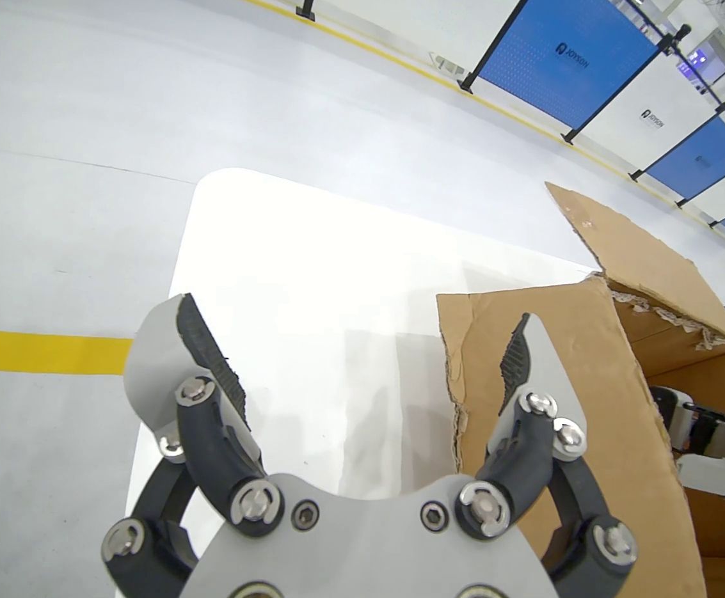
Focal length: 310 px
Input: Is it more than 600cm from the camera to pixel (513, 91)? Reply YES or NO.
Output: NO
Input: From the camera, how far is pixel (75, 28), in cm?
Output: Its depth is about 120.8cm.
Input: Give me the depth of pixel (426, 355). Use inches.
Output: Close to 12.6in.
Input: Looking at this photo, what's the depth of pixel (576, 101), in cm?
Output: I'd estimate 275.4cm.
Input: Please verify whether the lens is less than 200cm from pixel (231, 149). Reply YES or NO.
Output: YES
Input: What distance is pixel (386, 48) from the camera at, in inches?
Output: 90.6in, roughly.
